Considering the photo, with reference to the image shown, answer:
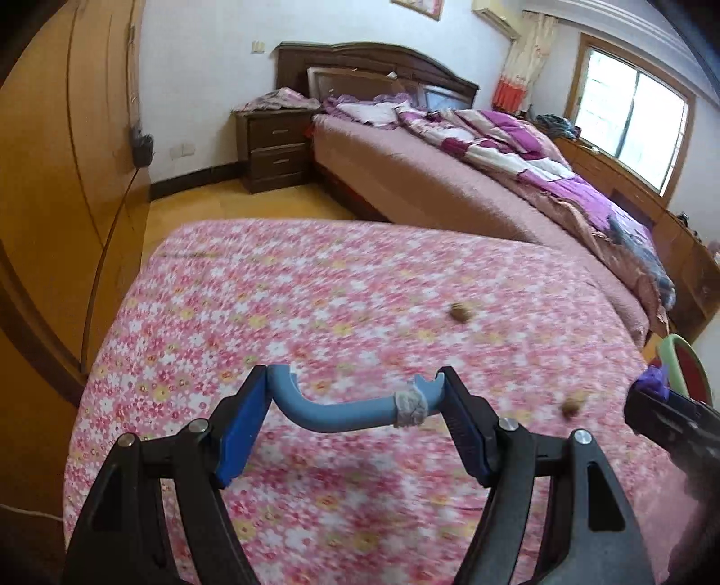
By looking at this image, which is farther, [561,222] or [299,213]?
[299,213]

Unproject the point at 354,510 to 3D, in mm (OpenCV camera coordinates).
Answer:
(-1, 107, 109)

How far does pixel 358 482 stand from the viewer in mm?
121

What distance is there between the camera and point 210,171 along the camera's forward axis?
154.8 cm

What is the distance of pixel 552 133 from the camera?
6.567 feet

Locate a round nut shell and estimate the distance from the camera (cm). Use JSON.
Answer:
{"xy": [459, 312], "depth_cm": 21.1}

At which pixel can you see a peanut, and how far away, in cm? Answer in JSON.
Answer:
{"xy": [574, 404], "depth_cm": 14.9}

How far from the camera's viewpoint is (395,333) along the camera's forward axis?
195 mm

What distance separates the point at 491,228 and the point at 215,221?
75.0 cm

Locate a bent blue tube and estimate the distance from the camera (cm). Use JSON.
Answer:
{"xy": [346, 411], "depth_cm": 9.6}

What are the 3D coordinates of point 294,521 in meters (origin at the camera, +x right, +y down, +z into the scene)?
(-0.031, 0.110, 0.101)

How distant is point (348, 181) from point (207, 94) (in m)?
1.117

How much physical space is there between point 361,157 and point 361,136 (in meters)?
0.116

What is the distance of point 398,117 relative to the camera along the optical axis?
1.534 meters

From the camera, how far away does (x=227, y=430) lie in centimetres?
7.0

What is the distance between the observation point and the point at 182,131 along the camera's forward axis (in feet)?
4.094

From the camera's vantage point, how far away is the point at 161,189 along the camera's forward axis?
140.7cm

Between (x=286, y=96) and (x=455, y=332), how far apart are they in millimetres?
1728

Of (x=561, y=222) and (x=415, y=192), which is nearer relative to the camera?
(x=561, y=222)

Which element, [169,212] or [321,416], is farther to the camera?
[169,212]
